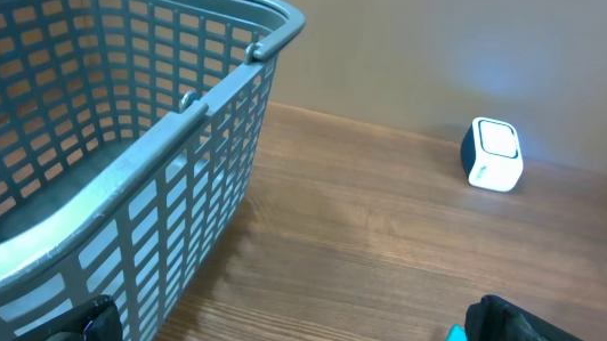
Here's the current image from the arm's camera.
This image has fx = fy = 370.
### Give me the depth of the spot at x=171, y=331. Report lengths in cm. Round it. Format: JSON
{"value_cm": 39}

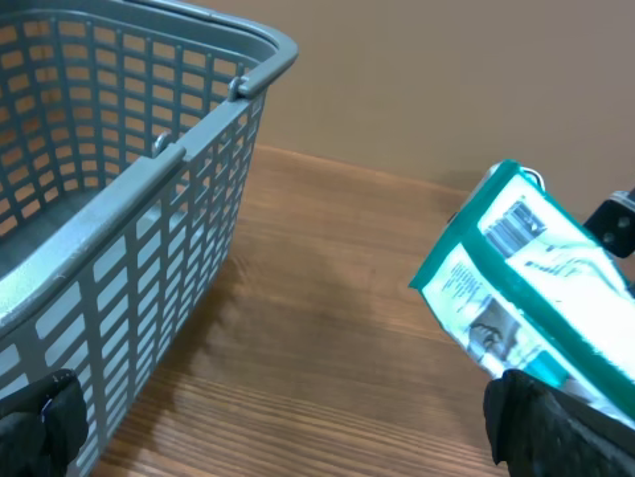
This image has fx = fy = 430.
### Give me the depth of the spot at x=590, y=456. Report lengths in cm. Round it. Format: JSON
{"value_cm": 7}

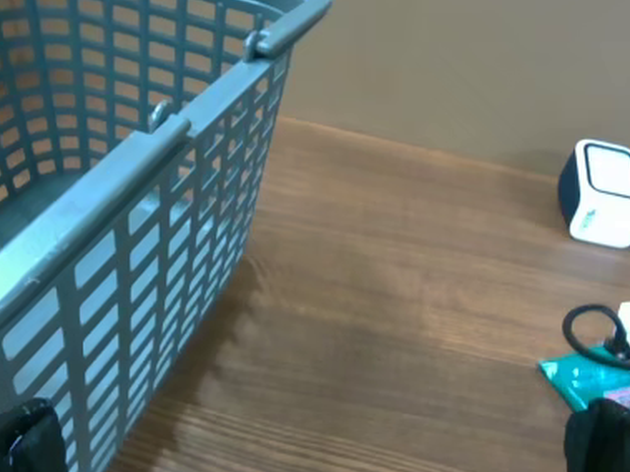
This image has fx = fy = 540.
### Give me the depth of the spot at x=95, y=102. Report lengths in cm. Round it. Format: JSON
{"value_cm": 53}

